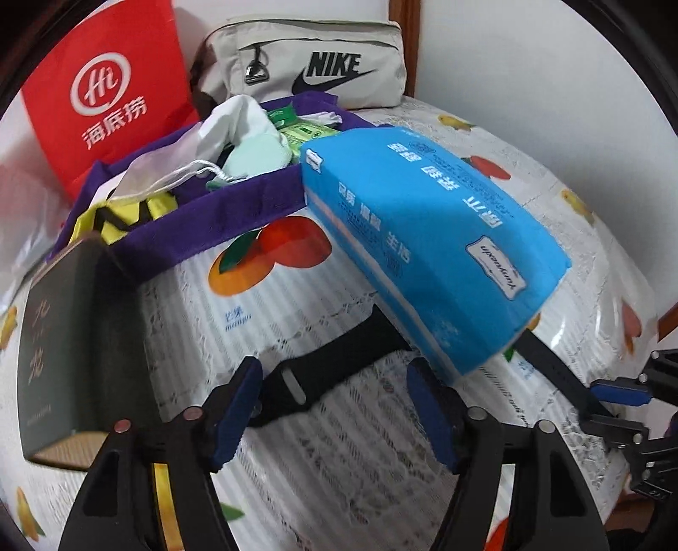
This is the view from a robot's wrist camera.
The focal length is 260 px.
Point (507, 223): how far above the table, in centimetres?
6 centimetres
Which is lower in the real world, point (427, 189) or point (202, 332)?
point (202, 332)
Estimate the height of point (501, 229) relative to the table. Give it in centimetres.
6 centimetres
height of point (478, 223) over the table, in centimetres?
6 centimetres
